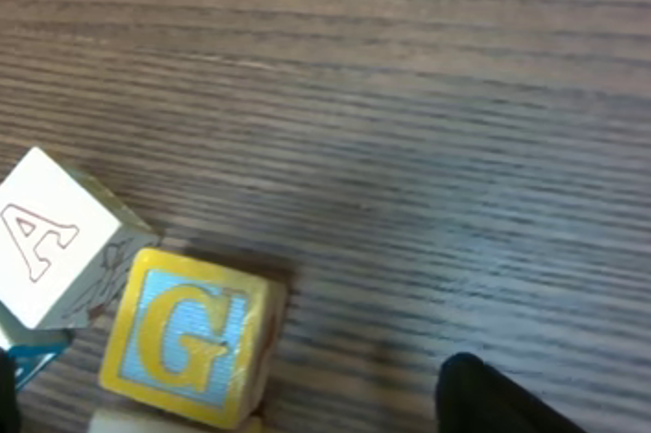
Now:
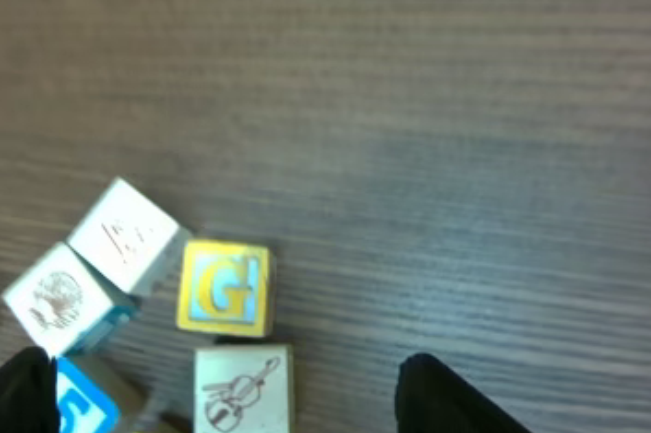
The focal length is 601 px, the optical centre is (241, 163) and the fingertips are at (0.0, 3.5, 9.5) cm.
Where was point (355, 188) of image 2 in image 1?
[408, 169]
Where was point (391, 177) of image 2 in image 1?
[468, 154]
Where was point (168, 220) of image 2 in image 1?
[106, 215]
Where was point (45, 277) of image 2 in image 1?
out of view
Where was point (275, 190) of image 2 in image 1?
[284, 168]
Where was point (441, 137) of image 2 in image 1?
[549, 92]
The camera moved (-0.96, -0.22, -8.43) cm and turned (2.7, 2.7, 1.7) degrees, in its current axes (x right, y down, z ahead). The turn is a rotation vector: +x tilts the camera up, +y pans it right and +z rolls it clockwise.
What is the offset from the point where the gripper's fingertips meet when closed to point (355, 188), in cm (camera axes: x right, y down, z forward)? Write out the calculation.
Match in image 1: (408, 169)
Lens distortion: small
Without the rotation = (408, 169) rotated by (-2.7, -2.7, -1.7) degrees = (379, 193)
Shift in x = 379 - 355 = 24 px
Pixels from centre = 379 - 241 = 138 px
Depth = (focal length * move right - pixels from centre * move ahead) / shift = (601 * (-0.96) - 138 * (-8.43)) / 24 = (-576.96 - (-1163.34)) / 24 = 586.38 / 24 = 24.4 cm
Right of the camera = (x - centre x) * depth / focal length = (355 - 241) * 24.4 / 601 = 4.6 cm
Down from the camera = (y - centre y) * depth / focal length = (188 - 163) * 24.4 / 601 = 1.0 cm
From the fingertips = (right, down, depth) - fingertips = (4.6, 1.0, 24.4) - (0.0, 3.5, 9.5) = (4.6, -2.5, 14.9) cm
Between the fingers? no
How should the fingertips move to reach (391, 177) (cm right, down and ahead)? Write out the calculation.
Match in image 1: (468, 154)
Lens distortion: small
Without the rotation = (468, 154) rotated by (-2.7, -2.7, -1.7) degrees = (436, 176)
Shift in x = 436 - 391 = 45 px
Pixels from centre = 436 - 241 = 195 px
Depth = (focal length * move right - pixels from centre * move ahead) / shift = (601 * (-0.96) - 195 * (-8.43)) / 45 = (-576.96 - (-1643.85)) / 45 = 1066.89 / 45 = 23.7 cm
Right of the camera = (x - centre x) * depth / focal length = (391 - 241) * 23.7 / 601 = 5.9 cm
Down from the camera = (y - centre y) * depth / focal length = (177 - 163) * 23.7 / 601 = 0.6 cm
From the fingertips = (right, down, depth) - fingertips = (5.9, 0.6, 23.7) - (0.0, 3.5, 9.5) = (5.9, -2.9, 14.2) cm
Between the fingers? no
